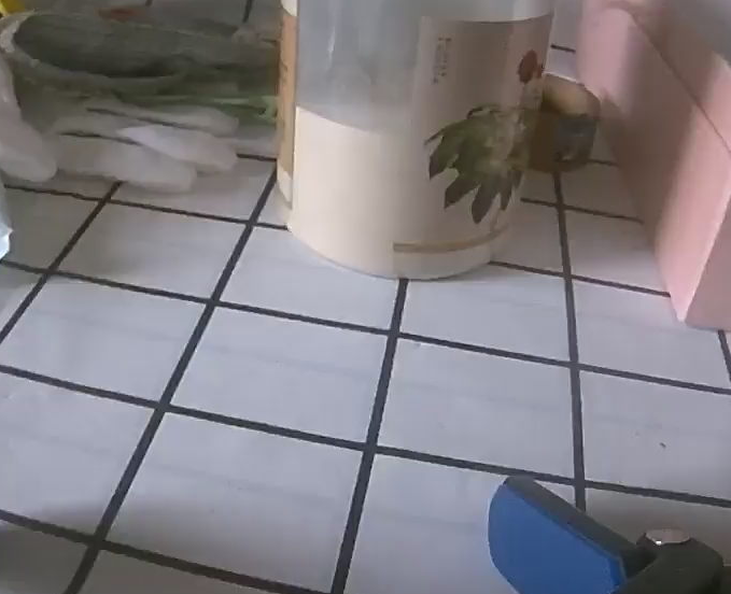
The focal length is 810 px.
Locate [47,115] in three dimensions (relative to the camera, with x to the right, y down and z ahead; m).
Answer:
(-0.106, -0.062, 0.253)

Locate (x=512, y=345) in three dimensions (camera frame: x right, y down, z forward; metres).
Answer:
(0.038, 0.012, 0.204)

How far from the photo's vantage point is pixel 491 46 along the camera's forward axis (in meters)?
0.182

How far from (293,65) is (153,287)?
6.9 centimetres

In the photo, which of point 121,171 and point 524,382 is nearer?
point 524,382

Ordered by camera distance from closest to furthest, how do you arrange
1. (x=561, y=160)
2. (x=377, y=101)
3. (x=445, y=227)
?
(x=377, y=101) → (x=445, y=227) → (x=561, y=160)

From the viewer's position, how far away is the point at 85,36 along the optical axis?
25.1 centimetres

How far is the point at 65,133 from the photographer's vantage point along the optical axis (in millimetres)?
253

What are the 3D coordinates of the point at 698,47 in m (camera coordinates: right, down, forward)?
(0.100, -0.072, 0.215)

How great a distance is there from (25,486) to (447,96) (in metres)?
0.129

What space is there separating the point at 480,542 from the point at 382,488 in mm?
24

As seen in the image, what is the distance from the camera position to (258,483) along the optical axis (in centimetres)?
16.1

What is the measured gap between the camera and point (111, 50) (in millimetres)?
257

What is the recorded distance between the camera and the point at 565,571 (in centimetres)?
11.6

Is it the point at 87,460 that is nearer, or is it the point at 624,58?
the point at 87,460

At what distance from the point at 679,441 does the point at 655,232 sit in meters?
0.084

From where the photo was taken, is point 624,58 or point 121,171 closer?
point 121,171

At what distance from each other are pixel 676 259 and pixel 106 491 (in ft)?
0.549

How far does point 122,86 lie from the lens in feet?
0.867

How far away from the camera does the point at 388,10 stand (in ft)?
0.572

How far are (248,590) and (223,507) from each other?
0.066 feet

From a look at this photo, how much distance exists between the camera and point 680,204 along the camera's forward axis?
0.735 ft

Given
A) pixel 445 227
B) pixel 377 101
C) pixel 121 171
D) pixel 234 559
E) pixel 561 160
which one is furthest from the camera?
pixel 561 160
